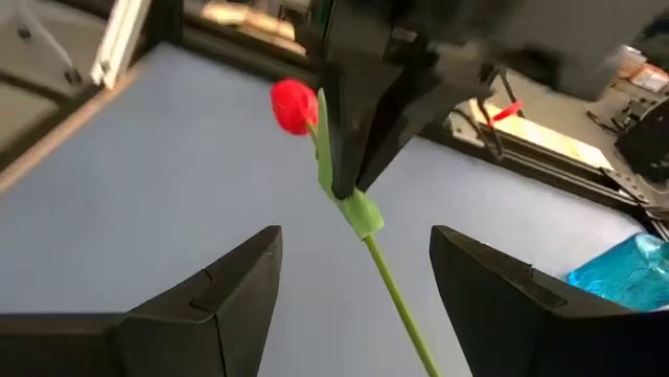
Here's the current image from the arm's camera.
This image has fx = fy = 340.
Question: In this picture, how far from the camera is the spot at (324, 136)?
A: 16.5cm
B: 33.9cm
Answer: A

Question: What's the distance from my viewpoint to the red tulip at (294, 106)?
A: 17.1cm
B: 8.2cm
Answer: A

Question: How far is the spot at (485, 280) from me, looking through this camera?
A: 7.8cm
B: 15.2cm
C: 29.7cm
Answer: A

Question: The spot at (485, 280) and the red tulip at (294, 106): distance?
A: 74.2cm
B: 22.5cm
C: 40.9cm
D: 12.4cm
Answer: D

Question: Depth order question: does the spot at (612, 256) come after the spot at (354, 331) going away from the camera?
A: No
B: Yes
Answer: B

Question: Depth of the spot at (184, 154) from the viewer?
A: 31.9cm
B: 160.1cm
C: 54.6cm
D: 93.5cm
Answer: A

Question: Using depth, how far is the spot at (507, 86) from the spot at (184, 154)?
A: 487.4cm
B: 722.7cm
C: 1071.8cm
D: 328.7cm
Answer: D

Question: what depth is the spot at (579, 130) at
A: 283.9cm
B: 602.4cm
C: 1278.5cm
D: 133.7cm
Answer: A

